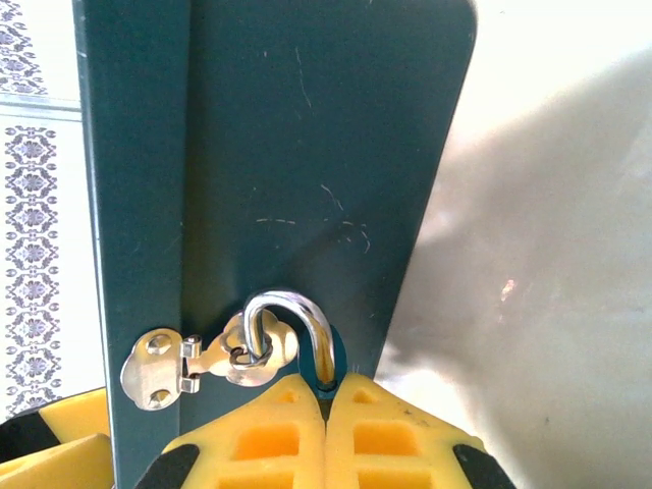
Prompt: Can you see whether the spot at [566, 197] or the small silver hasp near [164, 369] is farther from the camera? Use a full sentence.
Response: In this photo, of the spot at [566, 197] and the small silver hasp near [164, 369], the more distant one is the small silver hasp near [164, 369].

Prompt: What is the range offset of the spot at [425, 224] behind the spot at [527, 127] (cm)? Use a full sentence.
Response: The spot at [425, 224] sits deeper in the scene than the spot at [527, 127], by 2.8 centimeters.

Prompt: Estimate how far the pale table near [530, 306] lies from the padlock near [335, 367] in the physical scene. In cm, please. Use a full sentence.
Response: The Euclidean distance from the padlock near [335, 367] to the pale table near [530, 306] measures 4.4 centimeters.

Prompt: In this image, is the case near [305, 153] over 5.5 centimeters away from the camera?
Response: yes

